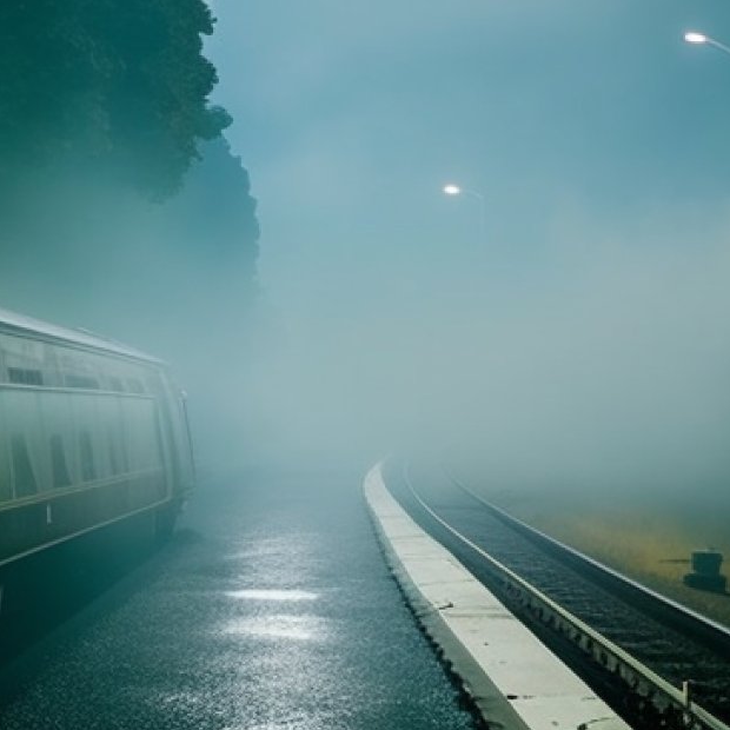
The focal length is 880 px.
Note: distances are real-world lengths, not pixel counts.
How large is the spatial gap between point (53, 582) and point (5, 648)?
1932mm

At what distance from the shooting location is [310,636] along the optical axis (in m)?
8.57

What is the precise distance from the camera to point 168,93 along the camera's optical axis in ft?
98.0

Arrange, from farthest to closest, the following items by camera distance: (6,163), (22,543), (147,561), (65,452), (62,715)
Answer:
1. (6,163)
2. (147,561)
3. (65,452)
4. (22,543)
5. (62,715)

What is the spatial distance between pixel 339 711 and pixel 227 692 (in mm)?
963

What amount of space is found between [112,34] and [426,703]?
2585 centimetres

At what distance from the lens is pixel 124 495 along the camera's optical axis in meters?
12.8

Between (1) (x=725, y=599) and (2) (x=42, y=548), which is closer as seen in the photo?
(2) (x=42, y=548)

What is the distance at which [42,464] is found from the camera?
367 inches

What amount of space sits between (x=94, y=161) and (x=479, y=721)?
26.1 meters

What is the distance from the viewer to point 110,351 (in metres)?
13.1

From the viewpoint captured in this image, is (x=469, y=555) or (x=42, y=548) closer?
(x=42, y=548)

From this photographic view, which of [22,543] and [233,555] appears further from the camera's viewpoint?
[233,555]

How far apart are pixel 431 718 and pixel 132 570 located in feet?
25.5

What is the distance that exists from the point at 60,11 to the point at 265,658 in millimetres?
19841

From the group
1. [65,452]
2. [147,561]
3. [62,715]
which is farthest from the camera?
[147,561]

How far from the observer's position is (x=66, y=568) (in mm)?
10622

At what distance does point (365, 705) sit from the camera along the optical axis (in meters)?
6.43

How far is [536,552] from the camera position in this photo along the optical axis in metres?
14.9

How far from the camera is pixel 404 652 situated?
7.99 m

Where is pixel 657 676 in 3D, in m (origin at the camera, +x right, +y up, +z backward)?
(2.21, -2.35, -6.72)

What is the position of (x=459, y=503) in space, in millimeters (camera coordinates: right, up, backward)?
(2539, -3685, -23661)

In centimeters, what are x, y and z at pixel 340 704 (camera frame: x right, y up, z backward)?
(-17, -244, -645)
